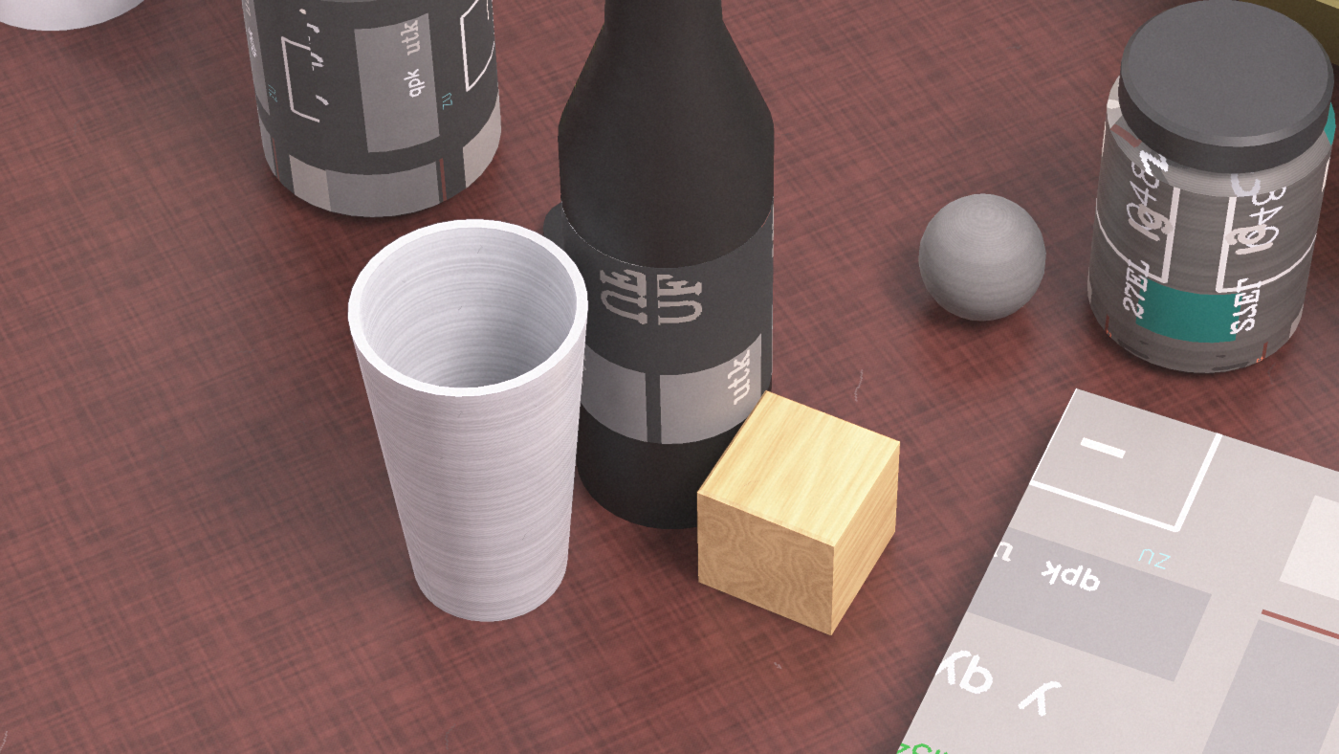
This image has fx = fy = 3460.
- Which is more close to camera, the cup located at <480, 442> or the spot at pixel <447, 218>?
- The cup located at <480, 442>
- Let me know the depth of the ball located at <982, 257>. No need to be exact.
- Approximately 106 cm
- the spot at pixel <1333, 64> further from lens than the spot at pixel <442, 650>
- Yes
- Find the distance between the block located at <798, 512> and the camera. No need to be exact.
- Approximately 99 cm
